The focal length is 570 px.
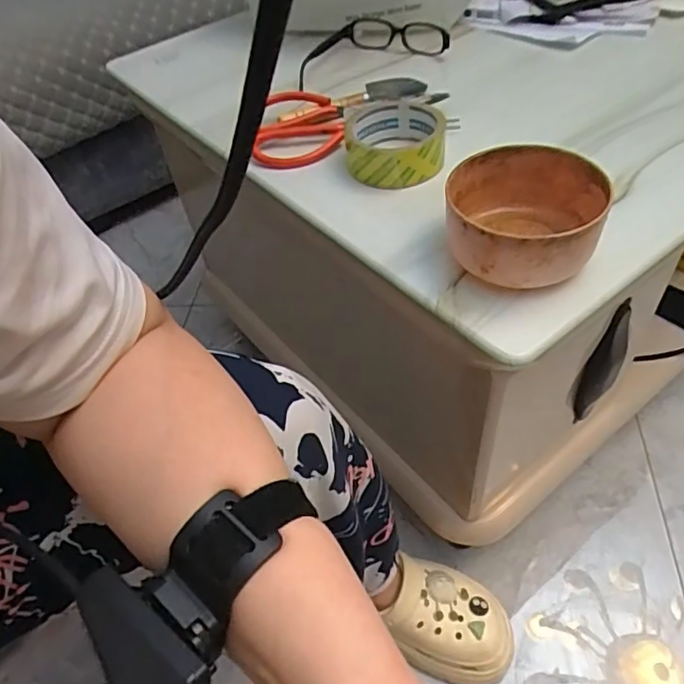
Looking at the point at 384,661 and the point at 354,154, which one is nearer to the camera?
the point at 384,661

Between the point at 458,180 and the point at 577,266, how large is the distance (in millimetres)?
109

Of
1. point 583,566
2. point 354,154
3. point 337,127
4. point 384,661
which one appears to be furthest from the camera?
point 583,566

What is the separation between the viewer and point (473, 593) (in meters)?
0.680

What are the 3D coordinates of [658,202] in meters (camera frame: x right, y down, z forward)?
(0.254, -0.112, 0.454)

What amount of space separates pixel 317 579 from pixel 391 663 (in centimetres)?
3.9

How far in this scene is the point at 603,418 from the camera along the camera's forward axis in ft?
2.416

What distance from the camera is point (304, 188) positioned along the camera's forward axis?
546 mm

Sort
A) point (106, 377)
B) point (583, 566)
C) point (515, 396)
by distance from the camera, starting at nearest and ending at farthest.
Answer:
point (106, 377), point (583, 566), point (515, 396)

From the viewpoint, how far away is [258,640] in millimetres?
217

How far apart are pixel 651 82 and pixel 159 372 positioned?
560 millimetres

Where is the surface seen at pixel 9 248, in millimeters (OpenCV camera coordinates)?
(-125, -35, 213)

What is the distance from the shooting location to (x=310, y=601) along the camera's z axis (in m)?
0.213

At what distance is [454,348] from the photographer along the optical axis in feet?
1.467

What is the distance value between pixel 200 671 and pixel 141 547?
0.214 feet

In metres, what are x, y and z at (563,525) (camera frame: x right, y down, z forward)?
(0.313, 0.259, 0.798)

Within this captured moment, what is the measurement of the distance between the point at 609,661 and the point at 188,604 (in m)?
0.657

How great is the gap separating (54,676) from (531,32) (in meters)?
0.844

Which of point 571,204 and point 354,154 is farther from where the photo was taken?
point 354,154

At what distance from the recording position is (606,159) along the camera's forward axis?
19.81 inches

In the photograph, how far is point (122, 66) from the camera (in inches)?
26.68

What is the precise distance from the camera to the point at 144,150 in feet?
3.656
